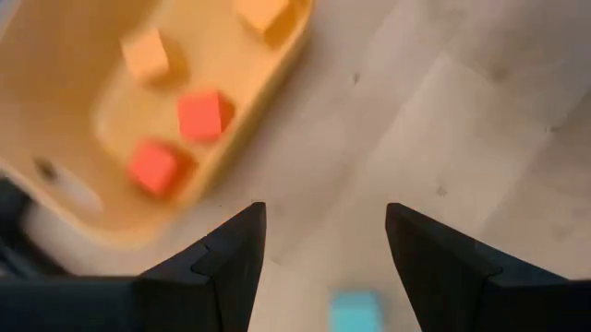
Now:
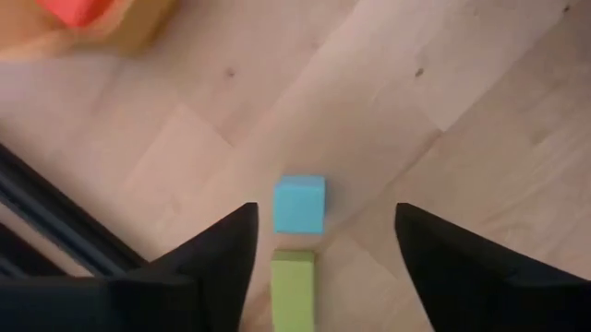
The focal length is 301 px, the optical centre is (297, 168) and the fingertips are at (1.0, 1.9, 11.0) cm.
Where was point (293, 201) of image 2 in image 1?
[349, 323]
